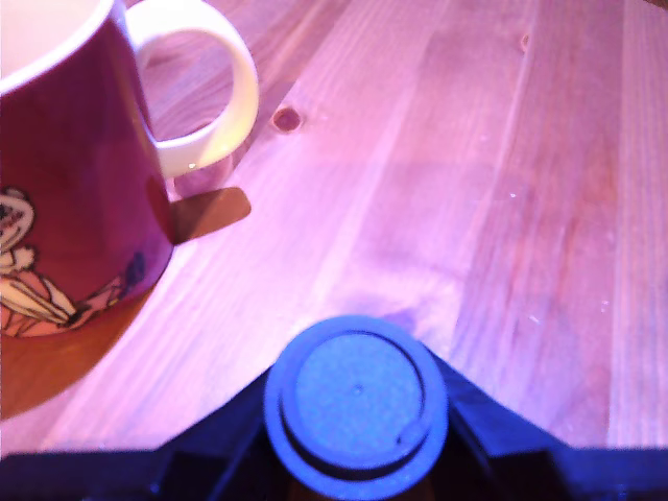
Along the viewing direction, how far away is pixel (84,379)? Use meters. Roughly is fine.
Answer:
That's 0.13 meters.
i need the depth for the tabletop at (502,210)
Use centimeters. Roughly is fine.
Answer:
Close to 17 centimeters.
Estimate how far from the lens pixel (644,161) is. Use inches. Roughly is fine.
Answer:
It's about 8 inches away.
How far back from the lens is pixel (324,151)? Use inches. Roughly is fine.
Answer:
The depth is 7 inches.
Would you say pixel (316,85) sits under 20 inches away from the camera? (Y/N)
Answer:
Y
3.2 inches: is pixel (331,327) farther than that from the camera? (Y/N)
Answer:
Y
